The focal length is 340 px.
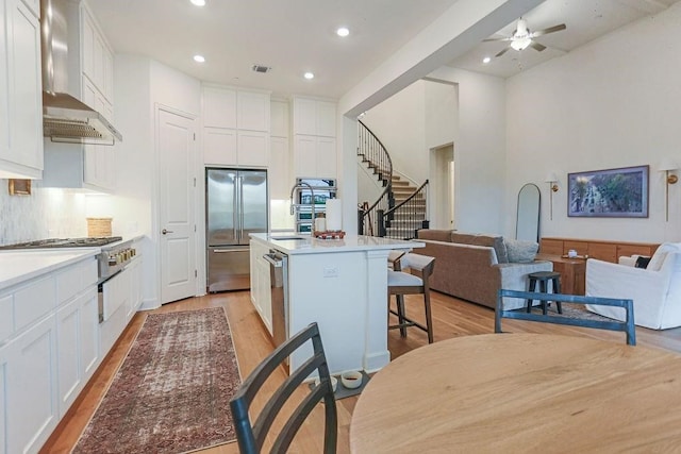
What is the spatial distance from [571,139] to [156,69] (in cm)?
678

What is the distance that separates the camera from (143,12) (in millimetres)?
3410

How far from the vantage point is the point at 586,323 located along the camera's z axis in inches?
58.2

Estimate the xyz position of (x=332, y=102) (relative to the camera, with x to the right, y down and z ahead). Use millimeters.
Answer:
(-141, -2196, 6055)

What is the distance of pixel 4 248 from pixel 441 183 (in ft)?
24.7

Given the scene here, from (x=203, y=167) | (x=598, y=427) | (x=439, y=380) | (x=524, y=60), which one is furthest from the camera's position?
(x=524, y=60)

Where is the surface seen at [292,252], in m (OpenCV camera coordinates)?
(-0.34, 0.18, 2.42)

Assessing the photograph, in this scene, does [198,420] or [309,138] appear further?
[309,138]

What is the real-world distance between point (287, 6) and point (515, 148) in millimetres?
5595

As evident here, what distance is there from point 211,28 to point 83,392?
358cm

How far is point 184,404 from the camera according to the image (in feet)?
7.25

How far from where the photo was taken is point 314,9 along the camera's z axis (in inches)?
133

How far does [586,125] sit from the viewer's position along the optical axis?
5.93 metres

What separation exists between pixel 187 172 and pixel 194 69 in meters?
1.43

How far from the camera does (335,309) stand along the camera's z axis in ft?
8.44

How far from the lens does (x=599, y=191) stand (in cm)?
576

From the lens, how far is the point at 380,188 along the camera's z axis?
9.15 m

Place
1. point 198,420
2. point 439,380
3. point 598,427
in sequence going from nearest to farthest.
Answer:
point 598,427 → point 439,380 → point 198,420

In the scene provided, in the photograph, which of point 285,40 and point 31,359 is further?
point 285,40

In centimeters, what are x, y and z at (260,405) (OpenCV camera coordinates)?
(-52, 116, 223)

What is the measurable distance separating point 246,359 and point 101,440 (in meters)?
1.15

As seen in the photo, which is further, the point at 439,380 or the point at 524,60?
the point at 524,60

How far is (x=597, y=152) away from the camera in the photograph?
5.79 m
